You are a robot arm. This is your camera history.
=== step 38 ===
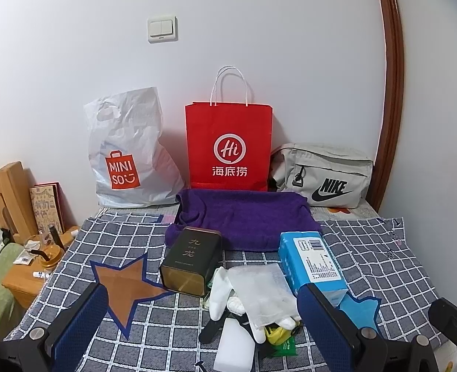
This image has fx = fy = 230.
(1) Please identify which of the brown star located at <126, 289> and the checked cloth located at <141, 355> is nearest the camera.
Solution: The checked cloth.
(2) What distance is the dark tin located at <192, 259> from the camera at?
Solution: Approximately 35.5cm.
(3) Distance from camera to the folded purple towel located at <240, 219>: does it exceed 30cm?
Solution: Yes.
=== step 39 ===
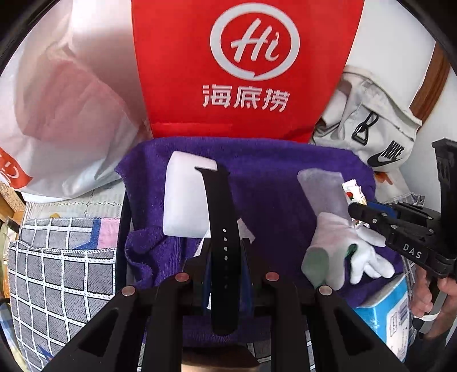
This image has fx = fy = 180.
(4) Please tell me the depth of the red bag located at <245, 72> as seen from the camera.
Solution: Approximately 13.8cm.
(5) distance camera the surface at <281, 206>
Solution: Approximately 20.2cm.
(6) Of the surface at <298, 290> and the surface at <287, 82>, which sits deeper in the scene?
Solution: The surface at <287, 82>.
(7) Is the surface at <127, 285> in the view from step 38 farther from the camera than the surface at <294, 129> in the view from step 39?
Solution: Yes.
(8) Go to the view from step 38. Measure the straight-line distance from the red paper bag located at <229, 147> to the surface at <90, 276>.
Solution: Approximately 46.2cm.
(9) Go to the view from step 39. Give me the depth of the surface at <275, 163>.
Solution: Approximately 22.7cm.
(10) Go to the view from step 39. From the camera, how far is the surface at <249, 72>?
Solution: Approximately 13.8cm.
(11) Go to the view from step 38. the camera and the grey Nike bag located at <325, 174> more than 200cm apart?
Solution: No.
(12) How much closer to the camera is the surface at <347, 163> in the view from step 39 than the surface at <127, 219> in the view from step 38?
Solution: 31.8cm.
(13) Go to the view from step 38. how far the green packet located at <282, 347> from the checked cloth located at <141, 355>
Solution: Approximately 21.2cm.
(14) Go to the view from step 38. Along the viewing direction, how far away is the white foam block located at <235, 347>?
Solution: Approximately 24.3cm.
